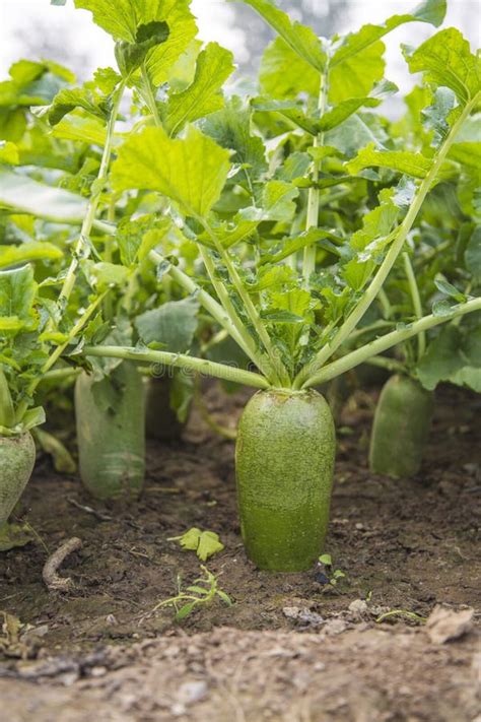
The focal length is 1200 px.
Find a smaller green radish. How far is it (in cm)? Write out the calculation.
Location: (112, 433)
Edge pixels: (112, 372), (113, 498)
Apparent span = √((113 − 112)² + (498 − 372)²) = 126 px
Actual span ≈ 12.6 cm
Distance = focal length × actual span ÷ apparent span = 1200 × 12.6 ÷ 126 = 120.0 cm
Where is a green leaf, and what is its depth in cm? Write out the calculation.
Location: (174, 168)
Edge pixels: (118, 156), (225, 179)
Apparent span = √((225 − 118)² + (179 − 156)²) = 109 px
Actual span ≈ 8.3 cm
Distance = focal length × actual span ÷ apparent span = 1200 × 8.3 ÷ 109 = 91.4 cm
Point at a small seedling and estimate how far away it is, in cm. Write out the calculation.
Location: (195, 595)
Edge pixels: (152, 610), (218, 586)
Apparent span = √((218 − 152)² + (610 − 586)²) = 70 px
Actual span ≈ 5.7 cm
Distance = focal length × actual span ÷ apparent span = 1200 × 5.7 ÷ 70 = 97.7 cm
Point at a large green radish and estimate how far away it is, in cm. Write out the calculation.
Location: (284, 477)
Edge pixels: (282, 571), (286, 390)
Apparent span = √((286 − 282)² + (571 − 390)²) = 181 px
Actual span ≈ 15.5 cm
Distance = focal length × actual span ÷ apparent span = 1200 × 15.5 ÷ 181 = 102.8 cm
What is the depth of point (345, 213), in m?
1.290
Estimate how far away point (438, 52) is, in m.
0.978
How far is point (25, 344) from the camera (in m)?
0.983
